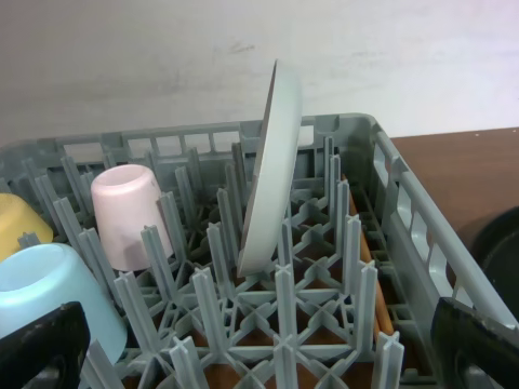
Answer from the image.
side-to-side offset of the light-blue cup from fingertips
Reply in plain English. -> 13.2 cm left, approximately.
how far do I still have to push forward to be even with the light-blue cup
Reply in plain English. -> 9.5 cm along the approach axis.
